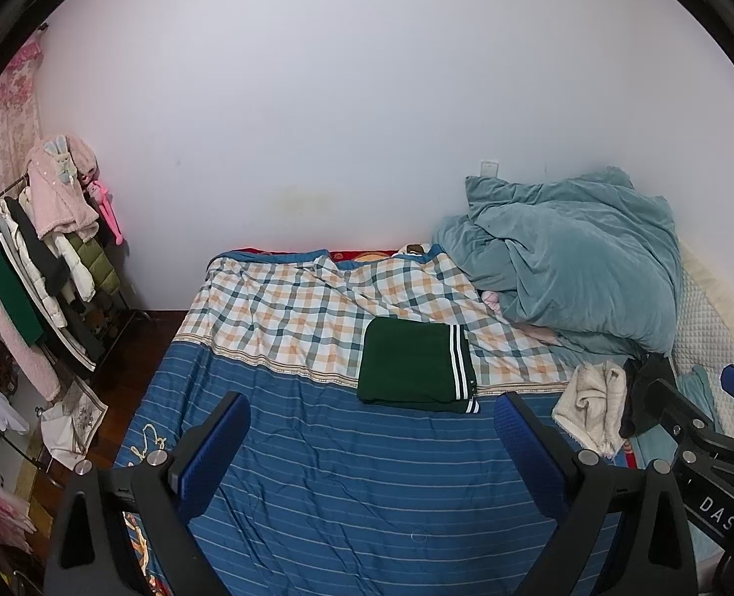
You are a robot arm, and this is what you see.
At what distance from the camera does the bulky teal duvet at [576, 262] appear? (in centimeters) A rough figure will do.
79 cm
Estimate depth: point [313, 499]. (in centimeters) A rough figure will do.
62 cm
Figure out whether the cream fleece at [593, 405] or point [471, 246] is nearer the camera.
the cream fleece at [593, 405]
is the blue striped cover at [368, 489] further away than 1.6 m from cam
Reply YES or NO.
NO
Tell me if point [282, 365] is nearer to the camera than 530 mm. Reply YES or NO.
NO
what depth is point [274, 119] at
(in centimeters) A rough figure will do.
107 cm
